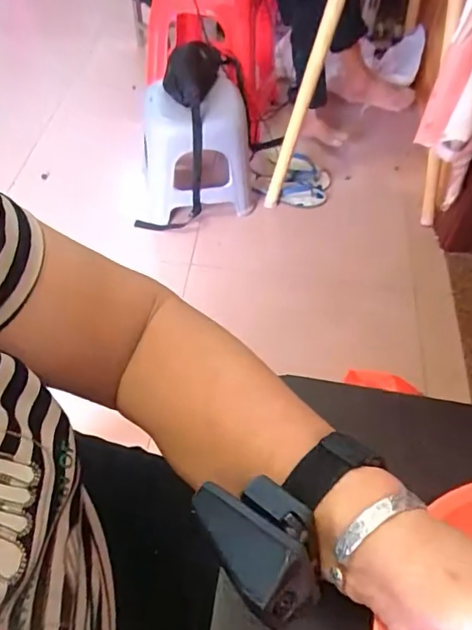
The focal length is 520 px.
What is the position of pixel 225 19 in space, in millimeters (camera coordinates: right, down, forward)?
(-31, -839, 1439)

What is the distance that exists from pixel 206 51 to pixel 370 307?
86.8 cm

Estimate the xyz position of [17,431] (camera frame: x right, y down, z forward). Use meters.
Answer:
(-0.108, 0.057, 0.255)

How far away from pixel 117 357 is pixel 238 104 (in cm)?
134.3

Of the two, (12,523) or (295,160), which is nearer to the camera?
(12,523)

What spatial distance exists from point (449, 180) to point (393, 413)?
4.011 feet

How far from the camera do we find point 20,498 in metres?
0.246

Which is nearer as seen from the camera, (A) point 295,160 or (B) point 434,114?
(B) point 434,114

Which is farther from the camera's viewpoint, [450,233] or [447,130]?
[450,233]

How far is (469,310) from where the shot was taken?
4.637ft

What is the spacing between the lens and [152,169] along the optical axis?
145.8 cm

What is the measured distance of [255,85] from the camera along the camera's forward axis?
180.6 centimetres

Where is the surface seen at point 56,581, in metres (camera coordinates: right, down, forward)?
(-0.092, 0.136, 0.268)

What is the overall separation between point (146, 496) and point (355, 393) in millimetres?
220

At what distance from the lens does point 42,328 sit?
1.136ft

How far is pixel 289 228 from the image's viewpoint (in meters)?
1.602

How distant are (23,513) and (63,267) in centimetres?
15.3

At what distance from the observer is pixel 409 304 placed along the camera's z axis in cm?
148.3

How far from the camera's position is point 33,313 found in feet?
1.124

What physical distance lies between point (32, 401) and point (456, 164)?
132.9 centimetres

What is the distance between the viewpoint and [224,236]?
1637 millimetres

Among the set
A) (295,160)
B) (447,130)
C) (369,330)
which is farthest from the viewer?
(295,160)

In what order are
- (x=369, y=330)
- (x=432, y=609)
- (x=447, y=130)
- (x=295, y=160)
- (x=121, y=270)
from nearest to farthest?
1. (x=432, y=609)
2. (x=121, y=270)
3. (x=447, y=130)
4. (x=369, y=330)
5. (x=295, y=160)
